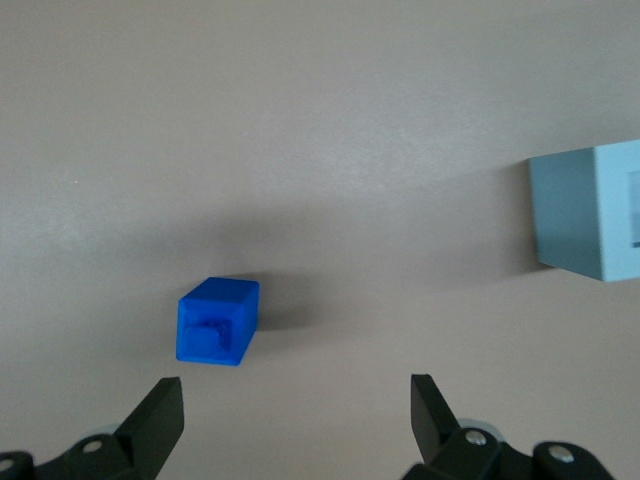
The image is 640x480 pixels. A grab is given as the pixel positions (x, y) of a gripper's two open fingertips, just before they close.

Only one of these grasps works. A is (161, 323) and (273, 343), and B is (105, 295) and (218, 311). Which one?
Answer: A

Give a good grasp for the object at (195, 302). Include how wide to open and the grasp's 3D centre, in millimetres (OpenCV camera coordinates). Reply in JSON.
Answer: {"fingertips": [[174, 317], [262, 325]], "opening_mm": 68, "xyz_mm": [-81, 62, 293]}

